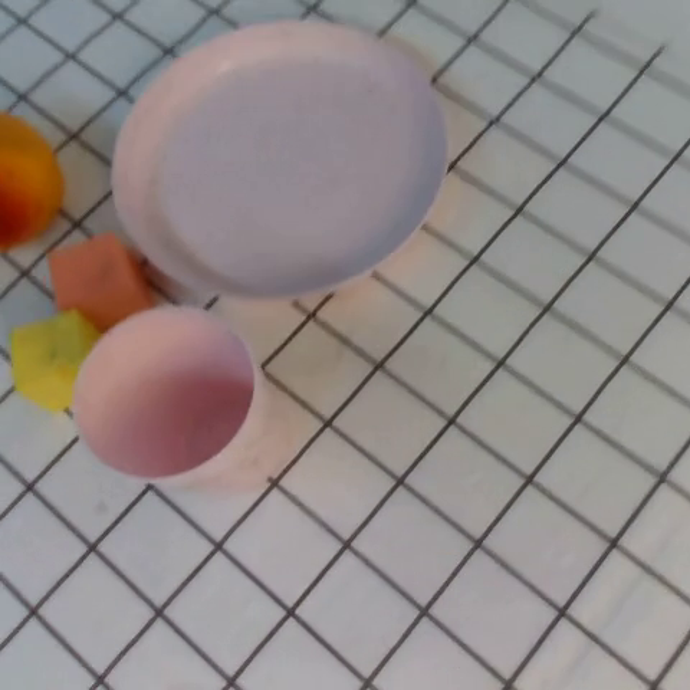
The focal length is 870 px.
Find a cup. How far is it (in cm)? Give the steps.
Location: (163, 393)
Opposite edges: (87, 443), (241, 340)
Size in the image = sqrt((241 - 87)^2 + (443 - 340)^2) = 185 px
Physical size ≈ 8.2 cm
Distance from the camera = focal length * physical size / size in the image = 870 * 8.2 / 185 = 38.6 cm
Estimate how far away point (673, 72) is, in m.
0.53
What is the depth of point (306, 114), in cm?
53.4
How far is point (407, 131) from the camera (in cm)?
52.0
